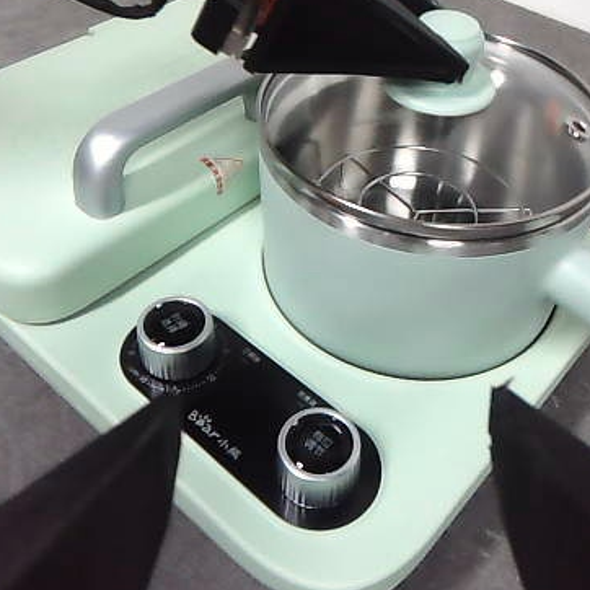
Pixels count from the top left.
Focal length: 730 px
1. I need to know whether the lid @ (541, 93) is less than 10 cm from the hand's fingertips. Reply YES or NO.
NO
